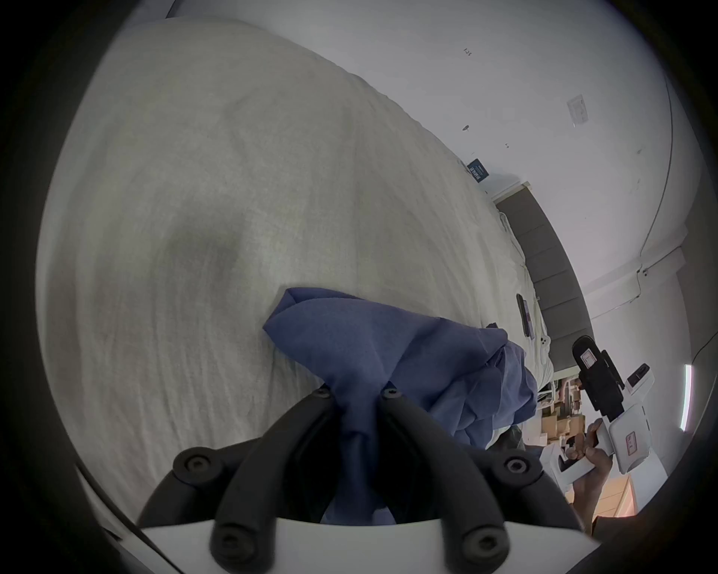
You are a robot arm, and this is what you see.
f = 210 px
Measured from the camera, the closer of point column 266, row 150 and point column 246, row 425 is point column 246, row 425.
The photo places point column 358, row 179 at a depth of 8.1 in.
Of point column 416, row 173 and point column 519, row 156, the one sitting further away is point column 519, row 156.
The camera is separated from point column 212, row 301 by 3.5 in.
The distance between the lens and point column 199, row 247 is 3.6 in.
